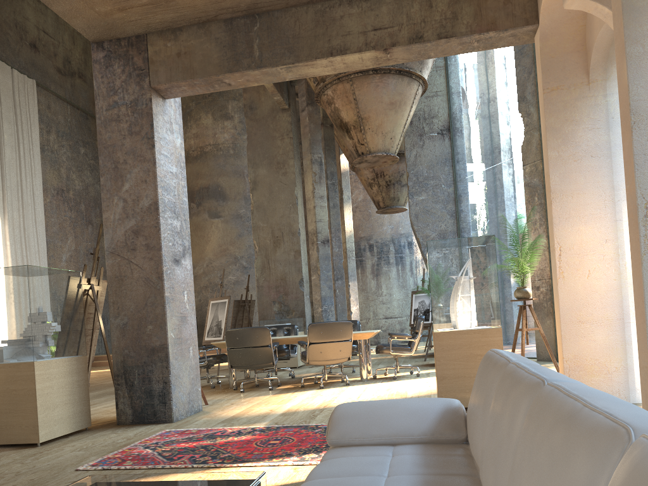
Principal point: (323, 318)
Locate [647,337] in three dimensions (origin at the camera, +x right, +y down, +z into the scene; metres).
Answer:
(1.72, 0.10, 2.96)

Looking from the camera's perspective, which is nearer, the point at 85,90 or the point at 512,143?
the point at 512,143

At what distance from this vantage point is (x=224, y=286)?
63.9 feet

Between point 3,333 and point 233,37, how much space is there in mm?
47266

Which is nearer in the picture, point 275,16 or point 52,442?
point 52,442

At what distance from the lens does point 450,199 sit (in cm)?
1126

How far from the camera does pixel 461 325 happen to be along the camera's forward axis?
32850mm

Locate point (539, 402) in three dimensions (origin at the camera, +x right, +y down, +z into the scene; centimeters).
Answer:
(43, 17, 110)

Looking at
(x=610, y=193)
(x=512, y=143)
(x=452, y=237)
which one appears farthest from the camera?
(x=512, y=143)

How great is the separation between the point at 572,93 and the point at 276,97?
8.04 meters

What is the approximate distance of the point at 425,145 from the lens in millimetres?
11340

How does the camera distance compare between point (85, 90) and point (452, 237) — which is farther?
point (85, 90)

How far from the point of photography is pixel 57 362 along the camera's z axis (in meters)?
5.00

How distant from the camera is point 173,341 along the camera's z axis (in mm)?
5571

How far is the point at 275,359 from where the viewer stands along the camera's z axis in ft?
25.6

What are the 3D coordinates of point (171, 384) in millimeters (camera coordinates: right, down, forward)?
(-1499, 652, 5476)

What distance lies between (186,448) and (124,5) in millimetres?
3959

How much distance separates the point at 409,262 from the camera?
730 inches

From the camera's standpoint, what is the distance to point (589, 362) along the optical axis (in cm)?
482

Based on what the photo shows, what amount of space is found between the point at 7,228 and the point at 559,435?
664 inches

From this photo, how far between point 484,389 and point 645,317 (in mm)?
1593

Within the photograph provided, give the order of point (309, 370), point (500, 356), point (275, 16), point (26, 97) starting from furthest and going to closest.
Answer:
point (26, 97) → point (309, 370) → point (275, 16) → point (500, 356)

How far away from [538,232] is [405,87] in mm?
3240
